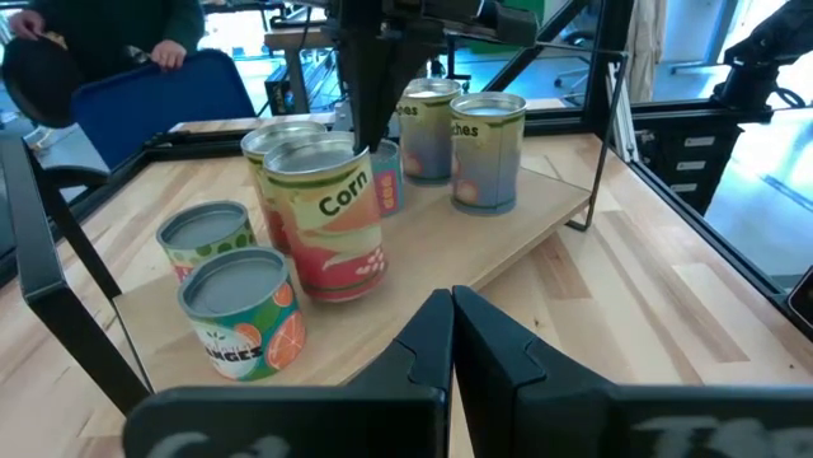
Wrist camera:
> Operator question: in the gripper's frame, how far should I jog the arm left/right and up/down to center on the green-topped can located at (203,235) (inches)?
6.4 in to the left, then 1.9 in down
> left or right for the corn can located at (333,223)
left
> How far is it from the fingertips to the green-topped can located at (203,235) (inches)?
9.8 in
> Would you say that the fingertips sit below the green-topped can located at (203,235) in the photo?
yes
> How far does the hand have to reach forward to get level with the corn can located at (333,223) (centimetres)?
15.2 cm
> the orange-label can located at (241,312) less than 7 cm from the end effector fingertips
no
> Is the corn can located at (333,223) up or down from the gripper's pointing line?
down
